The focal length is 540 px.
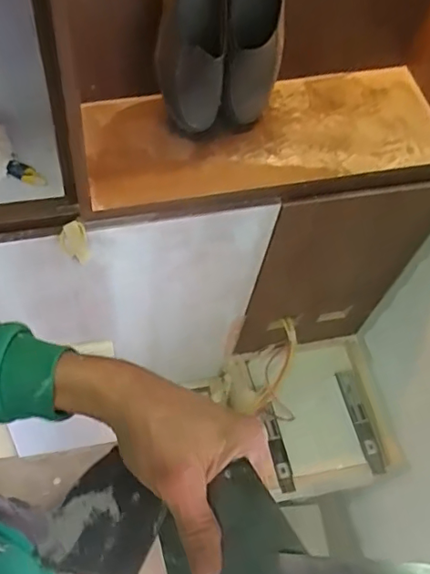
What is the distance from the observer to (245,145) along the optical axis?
1023mm

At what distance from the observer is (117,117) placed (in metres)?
1.055

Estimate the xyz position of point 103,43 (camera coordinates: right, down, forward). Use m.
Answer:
(-0.187, -0.371, 0.929)

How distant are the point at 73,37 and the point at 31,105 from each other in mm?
169

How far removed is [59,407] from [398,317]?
1.174 metres

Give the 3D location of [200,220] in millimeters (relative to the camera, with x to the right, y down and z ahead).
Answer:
(-33, -103, 980)

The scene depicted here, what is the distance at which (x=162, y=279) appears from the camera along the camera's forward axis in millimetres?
1076

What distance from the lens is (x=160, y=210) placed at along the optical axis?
94.5 cm

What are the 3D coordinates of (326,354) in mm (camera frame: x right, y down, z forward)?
(293, 204, 1498)

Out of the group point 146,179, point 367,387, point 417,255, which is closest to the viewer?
point 146,179

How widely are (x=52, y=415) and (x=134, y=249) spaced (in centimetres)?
67.1

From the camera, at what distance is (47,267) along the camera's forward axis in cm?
95.2

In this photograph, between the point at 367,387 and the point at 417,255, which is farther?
the point at 367,387

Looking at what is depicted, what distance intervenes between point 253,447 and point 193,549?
67 millimetres

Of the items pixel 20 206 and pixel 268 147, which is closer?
pixel 20 206

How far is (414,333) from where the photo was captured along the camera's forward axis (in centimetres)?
135.8

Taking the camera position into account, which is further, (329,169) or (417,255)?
(417,255)

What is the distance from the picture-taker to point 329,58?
1137mm

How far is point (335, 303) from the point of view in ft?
4.532

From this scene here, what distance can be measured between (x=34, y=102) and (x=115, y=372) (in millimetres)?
818

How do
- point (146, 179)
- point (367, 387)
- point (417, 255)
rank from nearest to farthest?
1. point (146, 179)
2. point (417, 255)
3. point (367, 387)

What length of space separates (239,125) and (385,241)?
0.393m

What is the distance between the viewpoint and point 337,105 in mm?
1116
